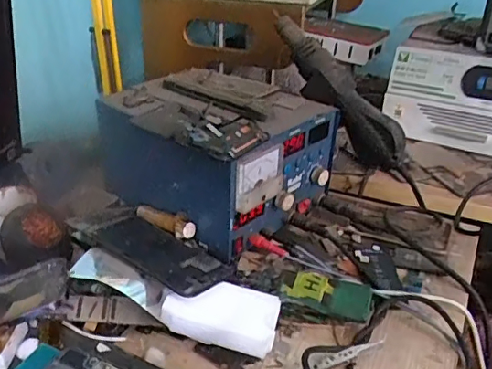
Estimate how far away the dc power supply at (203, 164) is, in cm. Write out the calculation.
Edge pixels: (97, 123), (340, 123)
Real span ≈ 29.2 cm
Span in the image = 340 − 97 = 243 px
Focal length ≈ 520 px
Depth = focal length × real span / span in the image = 520 × 29.2 / 243 = 62.5 cm
